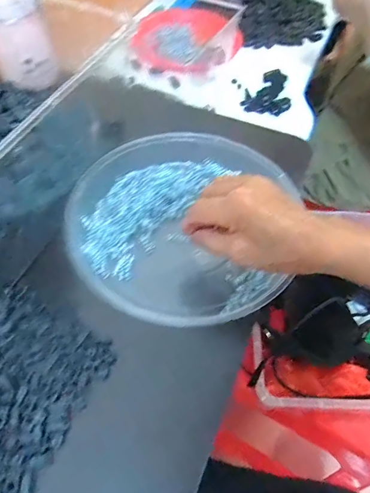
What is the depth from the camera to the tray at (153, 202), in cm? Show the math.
Edge pixels: (68, 200), (300, 200)
True size across the view: about 24.2 cm
Apparent size = 300 - 68 = 232 px
Focal length: about 370 px
Depth = focal length * true size / apparent size = 370 * 24.2 / 232 = 38.6 cm
